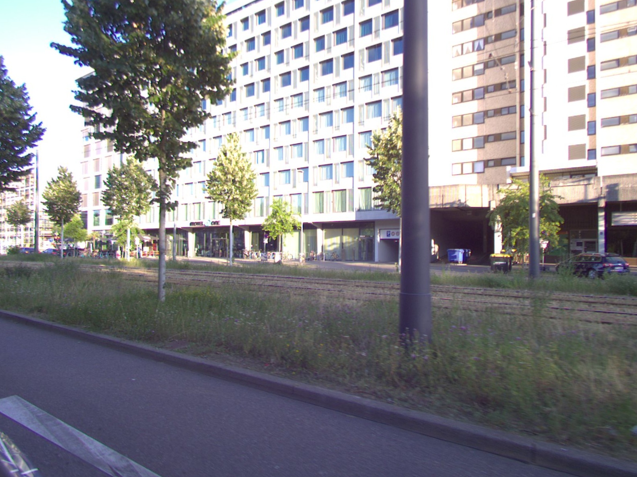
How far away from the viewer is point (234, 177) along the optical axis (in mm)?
21910

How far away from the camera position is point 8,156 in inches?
520

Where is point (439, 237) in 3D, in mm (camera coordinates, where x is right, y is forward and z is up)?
(13211, 43972, 139)

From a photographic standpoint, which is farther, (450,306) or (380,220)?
(380,220)

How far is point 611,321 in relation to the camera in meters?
6.86

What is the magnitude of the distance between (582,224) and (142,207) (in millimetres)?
36142

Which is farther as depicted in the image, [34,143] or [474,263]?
[474,263]

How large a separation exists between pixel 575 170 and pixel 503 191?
14.6 m

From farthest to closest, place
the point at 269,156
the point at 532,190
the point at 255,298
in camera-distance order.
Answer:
the point at 269,156 > the point at 532,190 > the point at 255,298

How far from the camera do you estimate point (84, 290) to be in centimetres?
1090

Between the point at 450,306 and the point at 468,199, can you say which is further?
the point at 468,199

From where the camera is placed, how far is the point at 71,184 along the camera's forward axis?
111ft

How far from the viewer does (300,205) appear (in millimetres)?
45101

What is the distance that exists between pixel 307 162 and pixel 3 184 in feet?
109

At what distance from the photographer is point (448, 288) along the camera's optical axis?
1261 cm

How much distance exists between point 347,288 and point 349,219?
29.4 m

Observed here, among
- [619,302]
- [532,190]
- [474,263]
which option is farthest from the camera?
[474,263]

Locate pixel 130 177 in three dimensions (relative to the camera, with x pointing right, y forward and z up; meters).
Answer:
(-13.12, 28.02, 4.14)

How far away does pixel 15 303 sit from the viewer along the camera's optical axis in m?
8.57

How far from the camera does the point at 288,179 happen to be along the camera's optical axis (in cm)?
4608

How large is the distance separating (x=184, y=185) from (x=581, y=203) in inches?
1873

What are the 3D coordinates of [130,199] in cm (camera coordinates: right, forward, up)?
(-1300, 2777, 267)

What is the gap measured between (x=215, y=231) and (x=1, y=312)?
49.1m
